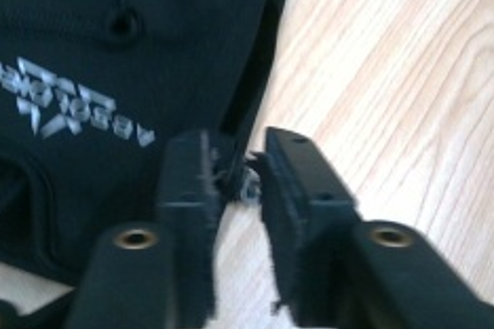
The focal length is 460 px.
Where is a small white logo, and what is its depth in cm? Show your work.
Location: (43, 89)
Opposite edges: (38, 133), (63, 78)
Apparent size = sqrt((63 - 38)**2 + (133 - 78)**2) = 60 px
Real size ~ 1.6 cm
Depth = focal length * real size / apparent size = 460 * 1.6 / 60 = 12.3 cm
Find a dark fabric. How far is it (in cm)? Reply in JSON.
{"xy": [70, 43], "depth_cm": 12.3}
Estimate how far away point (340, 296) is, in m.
0.081
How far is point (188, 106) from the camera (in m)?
0.134
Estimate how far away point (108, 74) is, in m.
0.125
